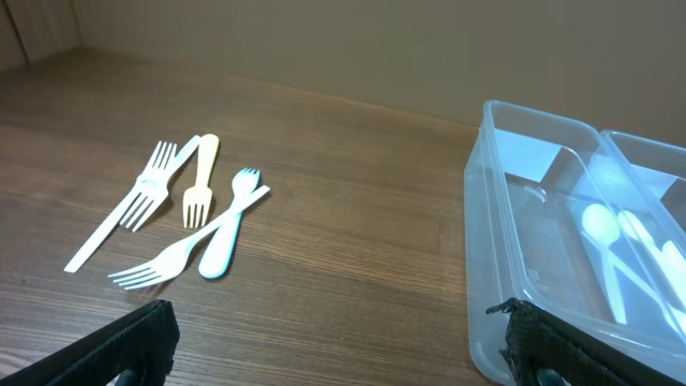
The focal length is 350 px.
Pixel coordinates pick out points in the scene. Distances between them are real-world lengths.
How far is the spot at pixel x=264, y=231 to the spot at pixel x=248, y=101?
28.4 centimeters

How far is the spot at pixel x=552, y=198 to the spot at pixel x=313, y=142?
32.2 centimeters

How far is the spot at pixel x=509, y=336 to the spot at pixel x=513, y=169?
41.6 centimeters

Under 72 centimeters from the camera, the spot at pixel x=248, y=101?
Yes

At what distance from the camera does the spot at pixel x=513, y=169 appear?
46.3 centimeters

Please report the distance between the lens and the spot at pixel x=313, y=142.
47.4 centimeters

